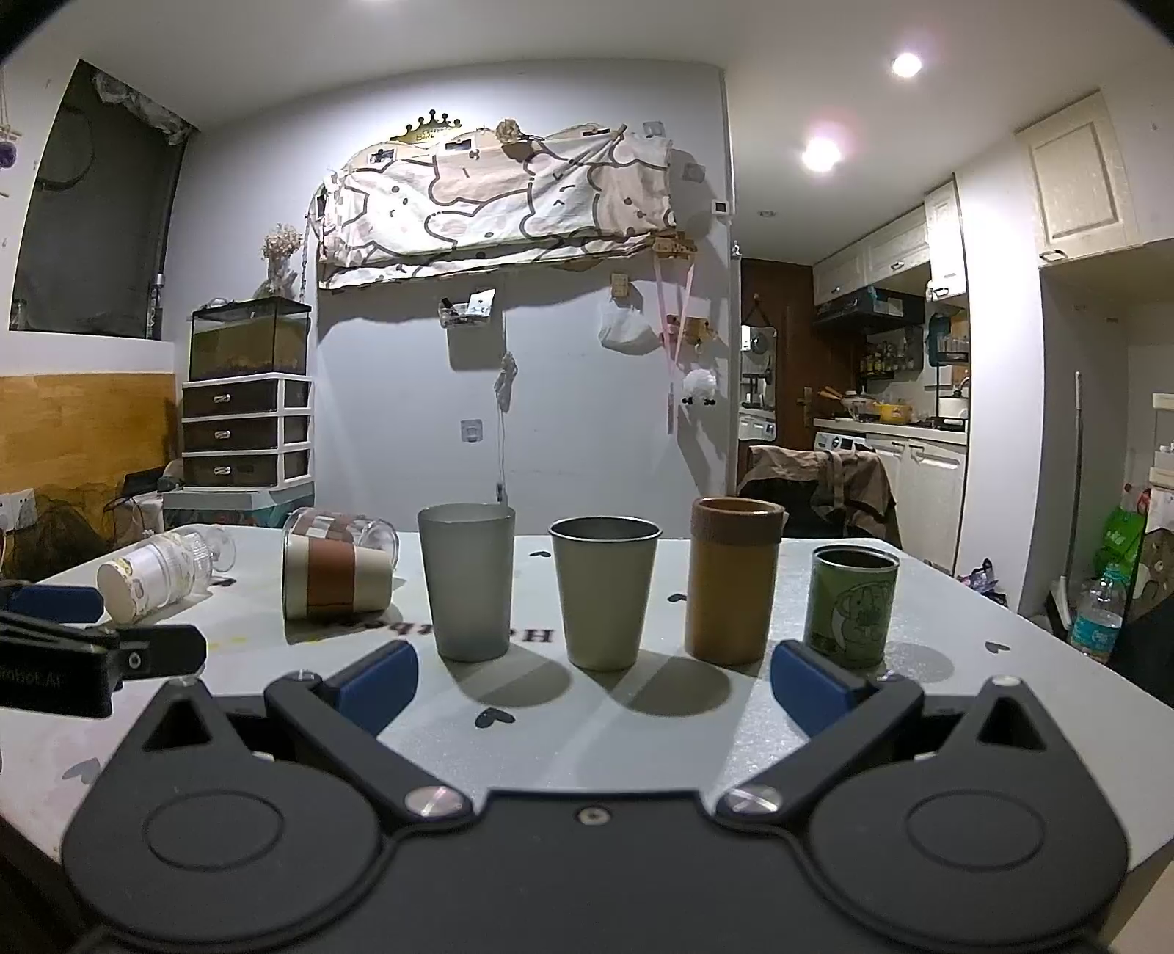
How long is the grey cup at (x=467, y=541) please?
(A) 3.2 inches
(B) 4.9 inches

(B) 4.9 inches

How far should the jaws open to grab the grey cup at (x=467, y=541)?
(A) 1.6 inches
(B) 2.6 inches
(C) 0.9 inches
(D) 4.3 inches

(B) 2.6 inches

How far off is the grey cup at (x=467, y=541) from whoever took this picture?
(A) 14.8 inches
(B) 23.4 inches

(A) 14.8 inches

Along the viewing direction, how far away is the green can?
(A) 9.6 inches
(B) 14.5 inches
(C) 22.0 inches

(B) 14.5 inches

